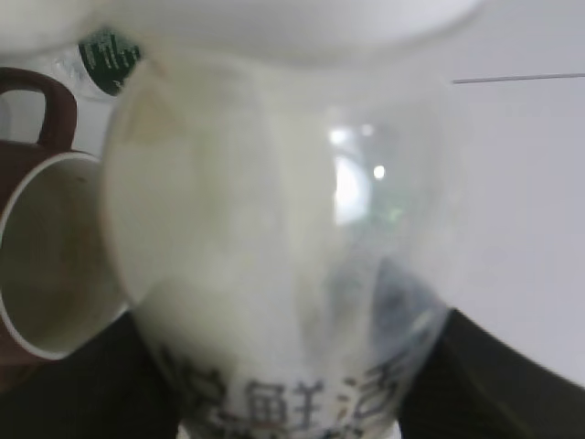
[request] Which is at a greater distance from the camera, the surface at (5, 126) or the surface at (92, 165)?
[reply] The surface at (5, 126)
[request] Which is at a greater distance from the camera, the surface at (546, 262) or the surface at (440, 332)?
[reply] The surface at (546, 262)
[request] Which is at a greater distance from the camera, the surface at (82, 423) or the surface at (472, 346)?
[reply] The surface at (472, 346)
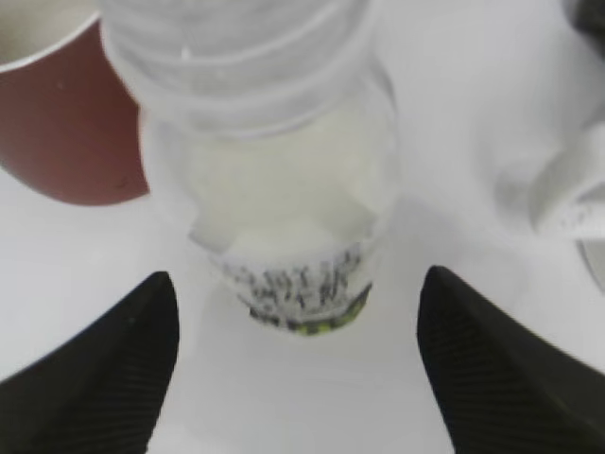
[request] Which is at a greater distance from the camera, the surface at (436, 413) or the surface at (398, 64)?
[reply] The surface at (398, 64)
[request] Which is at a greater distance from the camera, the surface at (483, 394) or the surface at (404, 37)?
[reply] The surface at (404, 37)
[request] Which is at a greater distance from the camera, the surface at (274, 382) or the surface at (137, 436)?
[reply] The surface at (274, 382)
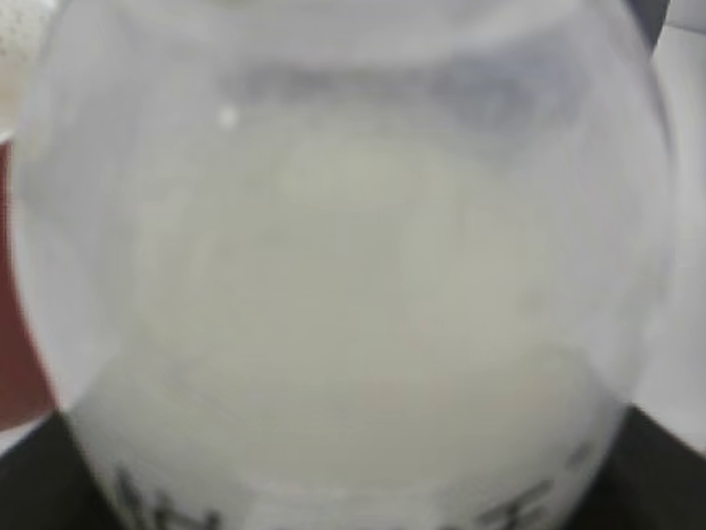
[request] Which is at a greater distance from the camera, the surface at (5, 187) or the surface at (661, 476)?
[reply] The surface at (5, 187)
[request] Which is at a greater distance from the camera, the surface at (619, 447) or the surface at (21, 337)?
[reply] The surface at (21, 337)
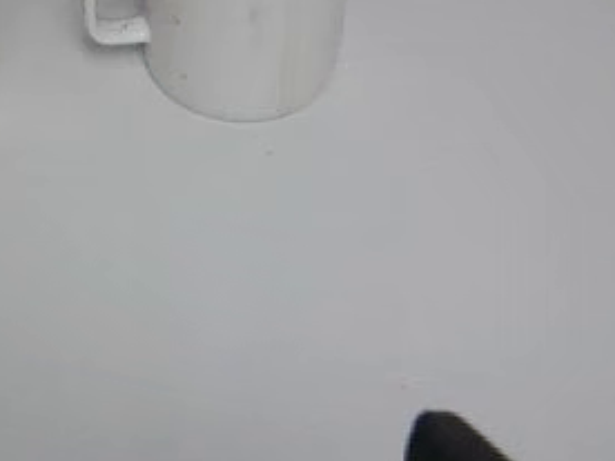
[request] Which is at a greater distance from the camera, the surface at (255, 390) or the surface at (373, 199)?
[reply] The surface at (373, 199)
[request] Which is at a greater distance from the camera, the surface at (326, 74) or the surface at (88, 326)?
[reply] The surface at (326, 74)
